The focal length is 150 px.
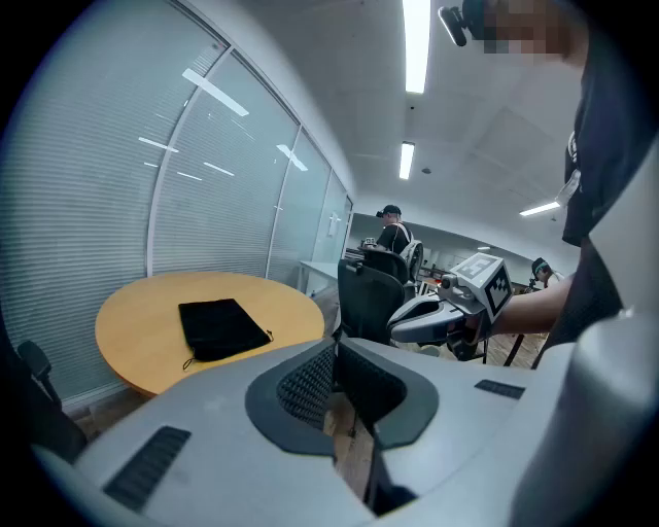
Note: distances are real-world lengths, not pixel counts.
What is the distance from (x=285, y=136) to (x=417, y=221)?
4028 mm

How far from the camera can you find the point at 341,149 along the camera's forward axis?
266.0cm

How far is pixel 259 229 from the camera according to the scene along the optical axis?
1415mm

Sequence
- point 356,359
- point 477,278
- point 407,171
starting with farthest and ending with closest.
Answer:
point 407,171, point 477,278, point 356,359

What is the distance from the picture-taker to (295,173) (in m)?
1.670

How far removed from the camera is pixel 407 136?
2.423 metres

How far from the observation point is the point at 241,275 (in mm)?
1048

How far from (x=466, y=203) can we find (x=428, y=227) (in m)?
1.418

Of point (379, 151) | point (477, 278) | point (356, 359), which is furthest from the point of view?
point (379, 151)

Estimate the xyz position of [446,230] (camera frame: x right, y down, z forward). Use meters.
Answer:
(3.286, -0.931, 3.843)

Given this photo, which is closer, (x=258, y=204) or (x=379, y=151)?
(x=258, y=204)

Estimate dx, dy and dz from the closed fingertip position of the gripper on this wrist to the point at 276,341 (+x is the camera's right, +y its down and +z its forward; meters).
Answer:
(-0.192, 0.209, 0.358)

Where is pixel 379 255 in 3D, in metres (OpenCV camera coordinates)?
(0.221, -0.031, 0.706)

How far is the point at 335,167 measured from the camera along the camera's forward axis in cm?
260.5

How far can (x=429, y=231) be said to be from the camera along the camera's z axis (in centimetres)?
420.2

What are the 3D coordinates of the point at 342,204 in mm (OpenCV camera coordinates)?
(245, -1383, 3561)

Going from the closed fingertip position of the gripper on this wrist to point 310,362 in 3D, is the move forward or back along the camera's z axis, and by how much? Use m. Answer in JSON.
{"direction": "back", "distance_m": 0.031}

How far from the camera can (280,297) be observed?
2.713ft

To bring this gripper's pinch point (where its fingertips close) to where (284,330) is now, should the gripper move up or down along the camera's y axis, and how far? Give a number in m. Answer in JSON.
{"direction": "down", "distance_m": 0.202}

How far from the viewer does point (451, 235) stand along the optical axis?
4011 millimetres

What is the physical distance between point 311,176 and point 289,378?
234.5 cm

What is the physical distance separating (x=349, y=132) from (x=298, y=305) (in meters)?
3.493

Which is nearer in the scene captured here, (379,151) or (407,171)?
(407,171)

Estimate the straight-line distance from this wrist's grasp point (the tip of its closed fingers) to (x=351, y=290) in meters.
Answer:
0.677

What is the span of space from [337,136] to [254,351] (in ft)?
10.537

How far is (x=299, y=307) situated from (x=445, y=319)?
0.694 m

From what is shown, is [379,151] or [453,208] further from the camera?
[453,208]
